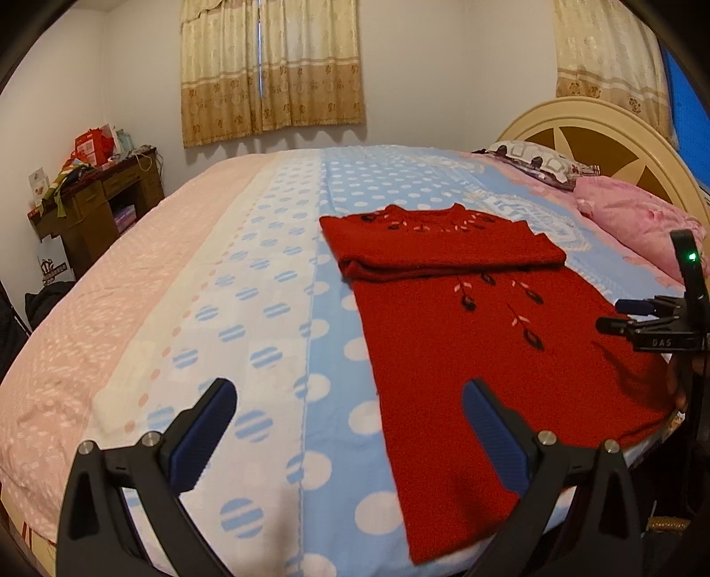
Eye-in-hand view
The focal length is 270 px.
Input: What is the distance between the camera and the surface at 232,458?
1: 15.8 cm
2: 34.6 cm
Output: 1
Input: depth of the surface at 327,73
1: 72.0 cm
2: 665.3 cm
3: 151.1 cm
4: 317.0 cm
Output: 3
Input: Compute the depth of the surface at 334,88 in camera coordinates.
1: 260.3 cm
2: 160.0 cm
Output: 2
Input: From where this photo was taken, how far away is the surface at 310,86?
1: 36.5 cm
2: 157.2 cm
3: 75.8 cm
Output: 2
Input: Measure how far the surface at 327,73 and the surface at 538,185 are from each other.
1: 372.1 cm
2: 81.2 cm
3: 173.9 cm
Output: 3
